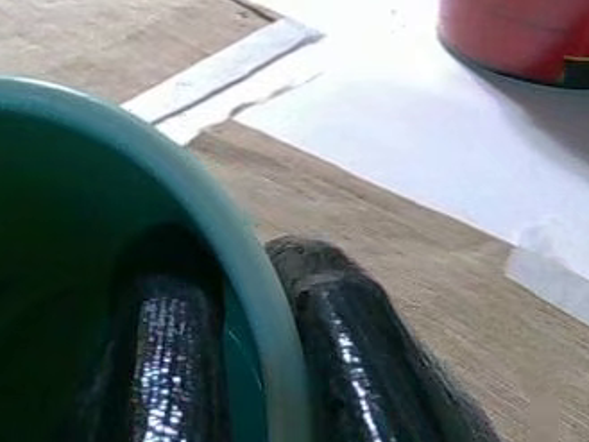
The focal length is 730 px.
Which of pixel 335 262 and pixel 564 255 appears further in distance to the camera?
pixel 564 255

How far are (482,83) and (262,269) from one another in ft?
0.926

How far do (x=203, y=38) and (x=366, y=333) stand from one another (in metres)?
0.299

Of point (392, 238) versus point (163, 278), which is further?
point (392, 238)

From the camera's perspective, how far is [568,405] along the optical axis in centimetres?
18.9

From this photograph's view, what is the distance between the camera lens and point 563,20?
304 mm

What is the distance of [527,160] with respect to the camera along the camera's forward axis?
280 mm

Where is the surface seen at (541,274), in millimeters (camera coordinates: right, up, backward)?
(72, -16, -228)

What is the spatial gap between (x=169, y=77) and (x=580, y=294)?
183mm

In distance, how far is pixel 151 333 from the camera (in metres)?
0.060

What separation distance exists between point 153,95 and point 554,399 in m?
0.190

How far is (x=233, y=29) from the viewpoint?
35.3cm

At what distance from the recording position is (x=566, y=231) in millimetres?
246

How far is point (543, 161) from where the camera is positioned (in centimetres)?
27.9

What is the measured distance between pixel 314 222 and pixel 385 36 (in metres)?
0.156

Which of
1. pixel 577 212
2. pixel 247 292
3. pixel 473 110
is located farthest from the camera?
pixel 473 110

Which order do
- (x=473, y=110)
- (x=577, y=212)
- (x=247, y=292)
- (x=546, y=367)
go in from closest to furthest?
(x=247, y=292) → (x=546, y=367) → (x=577, y=212) → (x=473, y=110)

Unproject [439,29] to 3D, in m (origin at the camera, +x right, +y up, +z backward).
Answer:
(0.068, 0.092, -0.358)

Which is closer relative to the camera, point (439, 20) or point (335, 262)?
point (335, 262)

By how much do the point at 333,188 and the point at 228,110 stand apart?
0.067 metres

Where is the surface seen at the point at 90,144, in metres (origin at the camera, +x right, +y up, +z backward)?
(-0.021, 0.008, -0.072)

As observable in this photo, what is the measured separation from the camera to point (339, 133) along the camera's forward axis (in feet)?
0.939

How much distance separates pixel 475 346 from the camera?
202 mm
